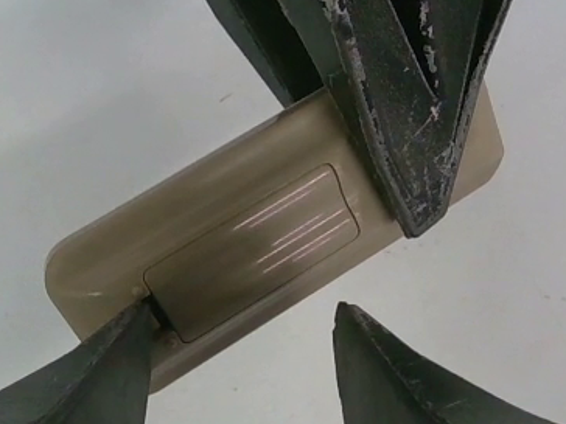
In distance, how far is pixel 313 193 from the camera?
15.5 cm

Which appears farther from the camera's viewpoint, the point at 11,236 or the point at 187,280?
the point at 11,236

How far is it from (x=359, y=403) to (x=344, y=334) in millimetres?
21

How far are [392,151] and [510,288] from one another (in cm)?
36.1

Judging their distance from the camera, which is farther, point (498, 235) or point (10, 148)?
point (498, 235)

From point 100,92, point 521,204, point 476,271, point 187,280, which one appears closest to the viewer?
point 187,280

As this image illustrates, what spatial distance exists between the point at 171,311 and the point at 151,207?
0.083 ft

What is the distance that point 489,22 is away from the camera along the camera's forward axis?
15.1 cm

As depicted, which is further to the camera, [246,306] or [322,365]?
[322,365]

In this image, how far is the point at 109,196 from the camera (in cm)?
35.1

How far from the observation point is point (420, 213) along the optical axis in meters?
0.162

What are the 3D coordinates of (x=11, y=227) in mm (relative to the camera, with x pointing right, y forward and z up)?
(-148, 322, -8)

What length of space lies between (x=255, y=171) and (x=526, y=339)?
0.387 meters

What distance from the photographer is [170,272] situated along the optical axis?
0.465 feet

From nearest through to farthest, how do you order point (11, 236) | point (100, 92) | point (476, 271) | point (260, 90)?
point (11, 236), point (100, 92), point (260, 90), point (476, 271)

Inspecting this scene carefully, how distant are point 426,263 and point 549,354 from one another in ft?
0.429

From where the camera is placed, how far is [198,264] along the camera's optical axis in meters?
0.144

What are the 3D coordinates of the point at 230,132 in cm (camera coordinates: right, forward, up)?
(-3.4, 39.7, 5.1)

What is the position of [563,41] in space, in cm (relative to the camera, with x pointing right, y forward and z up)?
(25.4, 57.5, 15.5)

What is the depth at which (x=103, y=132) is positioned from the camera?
0.359 metres

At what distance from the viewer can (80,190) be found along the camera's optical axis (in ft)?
1.128

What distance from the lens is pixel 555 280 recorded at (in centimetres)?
49.8

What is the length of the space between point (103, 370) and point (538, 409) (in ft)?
1.437
